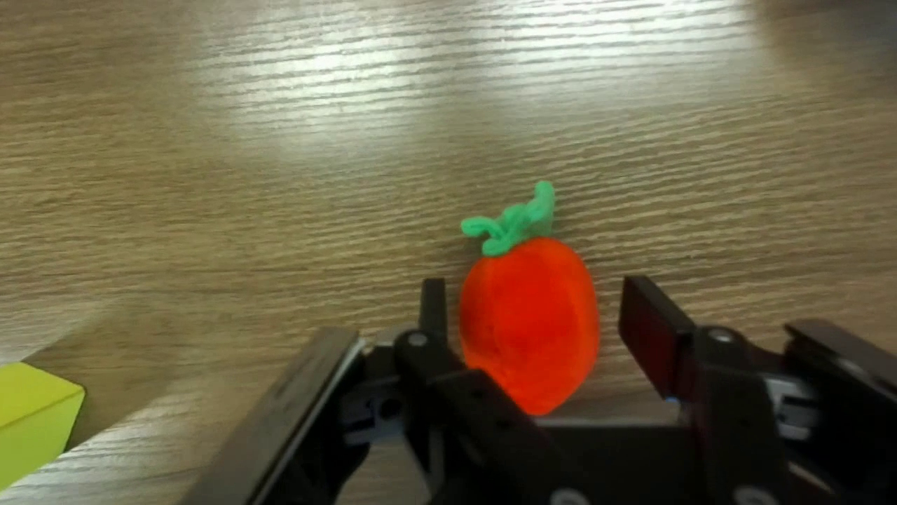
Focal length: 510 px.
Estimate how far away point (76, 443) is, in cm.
20.9
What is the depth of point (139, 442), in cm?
20.8
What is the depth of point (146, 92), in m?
0.196
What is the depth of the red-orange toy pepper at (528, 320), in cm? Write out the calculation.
True span: about 6.7 cm
Edges: (485, 217), (563, 401)
Apparent span = sqrt((563 - 485)^2 + (401 - 217)^2) = 200 px
Distance = focal length * true span / apparent span = 510 * 6.7 / 200 = 17.1 cm
